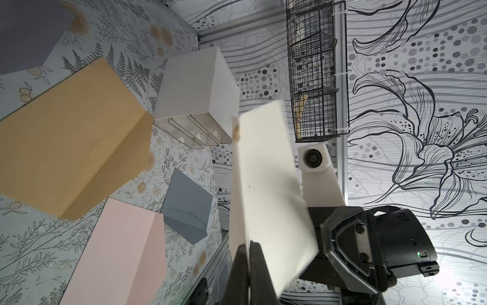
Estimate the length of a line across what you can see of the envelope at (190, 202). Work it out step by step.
True size ~ 15.2 cm
Endpoints: (171, 228), (202, 187)
Size in pixels = sqrt((202 - 171)**2 + (228 - 187)**2) = 51 px
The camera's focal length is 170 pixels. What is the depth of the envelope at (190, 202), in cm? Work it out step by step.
Depth = focal length * true size / size in pixels = 170 * 15.2 / 51 = 50.7 cm
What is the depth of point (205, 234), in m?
0.566
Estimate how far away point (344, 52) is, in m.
0.500
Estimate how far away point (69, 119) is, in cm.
24.9
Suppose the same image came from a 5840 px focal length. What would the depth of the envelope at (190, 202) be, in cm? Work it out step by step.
Depth = focal length * true size / size in pixels = 5840 * 15.2 / 51 = 1740.5 cm
